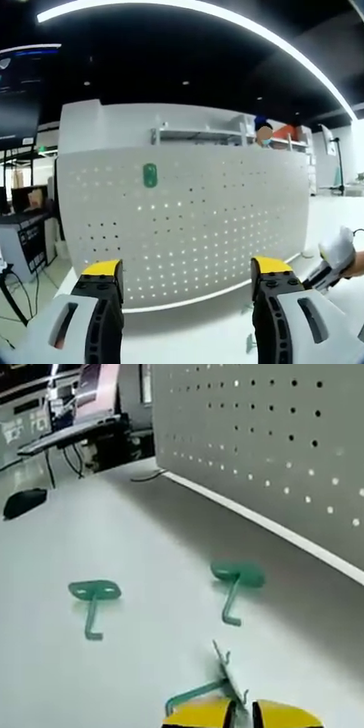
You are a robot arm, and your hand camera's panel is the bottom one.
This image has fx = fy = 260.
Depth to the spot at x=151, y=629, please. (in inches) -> Depth: 6.9 inches.
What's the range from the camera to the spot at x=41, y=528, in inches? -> It's 14.2 inches away.
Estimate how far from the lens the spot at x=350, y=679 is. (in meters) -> 0.115 meters or so.
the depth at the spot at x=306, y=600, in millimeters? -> 175 millimeters, roughly.
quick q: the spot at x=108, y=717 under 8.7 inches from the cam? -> yes
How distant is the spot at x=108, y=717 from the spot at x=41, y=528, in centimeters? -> My estimate is 31.7 centimeters.
